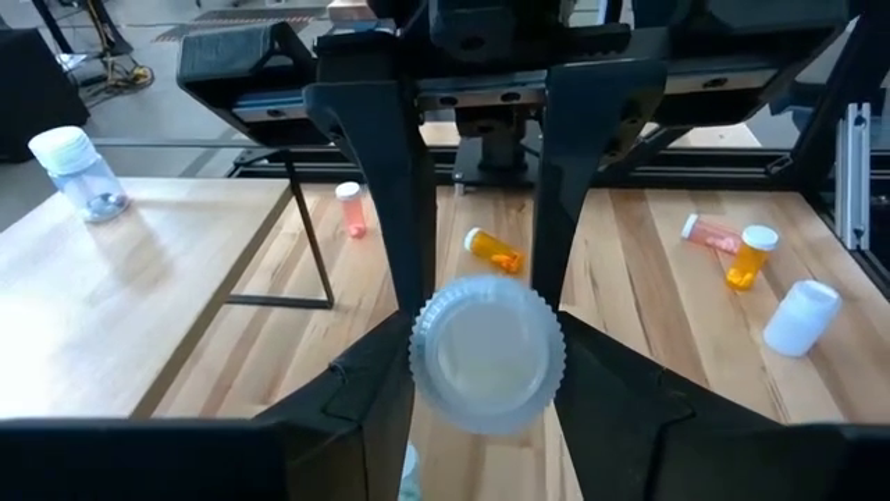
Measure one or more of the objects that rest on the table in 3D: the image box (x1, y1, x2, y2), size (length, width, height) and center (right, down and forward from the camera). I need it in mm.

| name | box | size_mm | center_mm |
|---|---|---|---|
| black metal bracket | [227, 160, 335, 310] | [124, 25, 147] | [-168, -2, 418] |
| orange pill bottle | [464, 228, 524, 274] | [64, 22, 22] | [53, 2, 485] |

